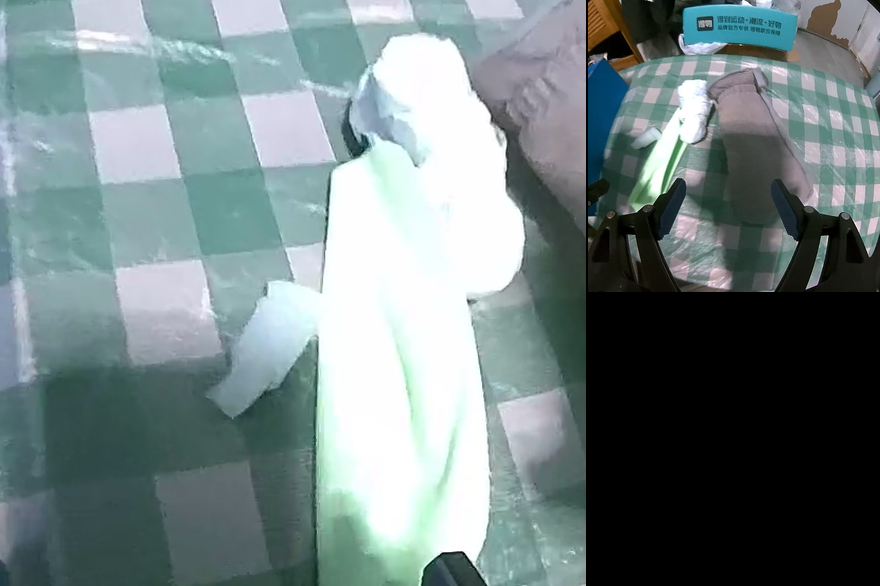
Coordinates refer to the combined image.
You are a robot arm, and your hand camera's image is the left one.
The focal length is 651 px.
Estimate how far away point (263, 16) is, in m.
0.246
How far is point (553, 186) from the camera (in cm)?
20.4
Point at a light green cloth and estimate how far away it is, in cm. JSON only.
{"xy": [402, 412], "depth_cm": 19.7}
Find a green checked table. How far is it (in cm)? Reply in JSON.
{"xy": [153, 168], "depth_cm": 22.5}
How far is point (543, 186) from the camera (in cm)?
23.4
